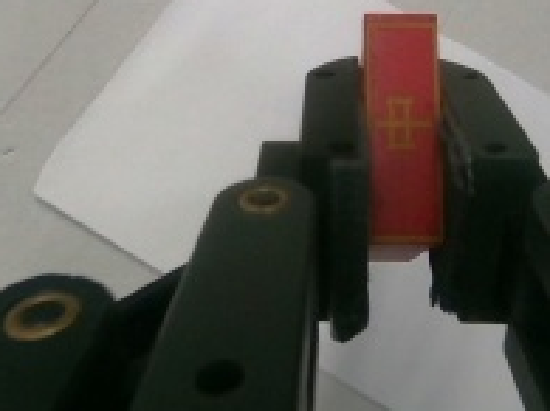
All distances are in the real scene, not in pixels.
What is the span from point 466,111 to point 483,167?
0.016m

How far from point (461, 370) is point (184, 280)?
11.2 cm

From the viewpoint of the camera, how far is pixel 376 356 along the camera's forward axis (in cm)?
15.8

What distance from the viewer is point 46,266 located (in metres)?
0.164

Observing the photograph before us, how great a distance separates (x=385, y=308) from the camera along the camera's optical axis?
16.1cm

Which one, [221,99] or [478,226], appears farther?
[221,99]

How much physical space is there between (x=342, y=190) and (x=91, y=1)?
13.0 centimetres

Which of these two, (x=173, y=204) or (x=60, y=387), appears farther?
(x=173, y=204)

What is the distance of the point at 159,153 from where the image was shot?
17.1 centimetres

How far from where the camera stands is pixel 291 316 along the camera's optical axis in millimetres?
62

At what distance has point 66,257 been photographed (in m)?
0.164

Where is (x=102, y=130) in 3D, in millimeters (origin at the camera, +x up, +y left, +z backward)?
(21, 46, -172)

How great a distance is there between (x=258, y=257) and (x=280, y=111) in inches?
4.30

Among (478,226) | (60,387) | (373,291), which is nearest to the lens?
(60,387)

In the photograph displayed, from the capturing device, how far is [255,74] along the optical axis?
0.580 feet

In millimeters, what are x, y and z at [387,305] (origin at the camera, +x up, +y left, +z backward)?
(-26, -30, -161)

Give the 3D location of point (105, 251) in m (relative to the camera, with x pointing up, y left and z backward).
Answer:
(-0.012, 0.043, -0.165)

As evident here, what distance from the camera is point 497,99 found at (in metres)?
0.096

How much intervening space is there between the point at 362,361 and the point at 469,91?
8.4 centimetres

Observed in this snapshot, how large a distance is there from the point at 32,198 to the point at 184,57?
2.20 inches

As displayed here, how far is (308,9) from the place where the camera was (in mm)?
182

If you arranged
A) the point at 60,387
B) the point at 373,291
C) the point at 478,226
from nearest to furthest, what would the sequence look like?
1. the point at 60,387
2. the point at 478,226
3. the point at 373,291

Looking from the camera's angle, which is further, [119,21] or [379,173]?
[119,21]
